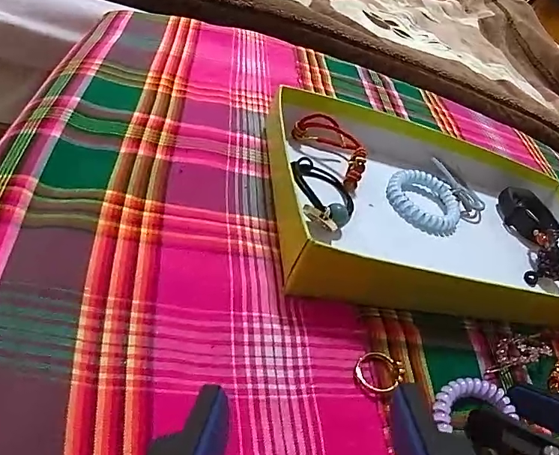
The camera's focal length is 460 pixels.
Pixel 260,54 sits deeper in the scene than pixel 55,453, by 27.7 cm.
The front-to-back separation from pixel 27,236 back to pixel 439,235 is 10.2 cm.
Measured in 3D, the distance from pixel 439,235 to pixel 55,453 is 24.9 cm.
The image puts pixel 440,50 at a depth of 94.6 cm.
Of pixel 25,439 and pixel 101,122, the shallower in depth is pixel 25,439.
